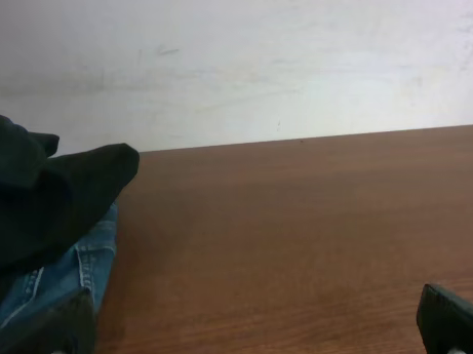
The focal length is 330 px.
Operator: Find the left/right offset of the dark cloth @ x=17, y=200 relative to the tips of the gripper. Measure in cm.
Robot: 16.5 centimeters left.
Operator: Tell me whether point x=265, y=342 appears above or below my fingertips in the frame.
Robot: Below.
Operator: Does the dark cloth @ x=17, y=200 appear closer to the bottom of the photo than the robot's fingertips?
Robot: No.
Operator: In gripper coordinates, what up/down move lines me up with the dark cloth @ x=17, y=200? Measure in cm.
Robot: 3.7 centimeters down.
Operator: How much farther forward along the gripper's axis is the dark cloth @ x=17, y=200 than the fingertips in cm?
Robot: 12.8 centimeters.
